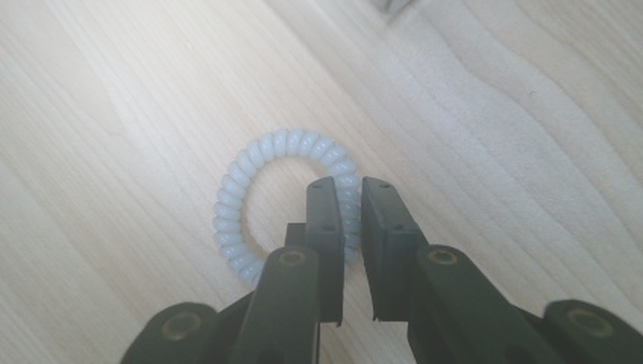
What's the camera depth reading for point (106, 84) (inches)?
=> The estimated depth of point (106, 84) from the camera is 4.5 inches.
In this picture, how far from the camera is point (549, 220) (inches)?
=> The z-distance from the camera to point (549, 220) is 4.5 inches.
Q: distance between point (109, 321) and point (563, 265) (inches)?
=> Straight-line distance, point (109, 321) to point (563, 265): 6.3 inches.
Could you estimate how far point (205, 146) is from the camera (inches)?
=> The distance between the camera and point (205, 146) comes out to 4.5 inches.
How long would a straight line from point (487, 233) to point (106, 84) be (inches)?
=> The distance separating point (487, 233) and point (106, 84) is roughly 5.6 inches.
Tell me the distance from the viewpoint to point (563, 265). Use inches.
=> The distance between the camera and point (563, 265) comes out to 4.5 inches.
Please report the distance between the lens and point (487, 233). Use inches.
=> The distance between the lens and point (487, 233) is 4.5 inches.
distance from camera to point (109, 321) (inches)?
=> The distance between the lens and point (109, 321) is 4.6 inches.
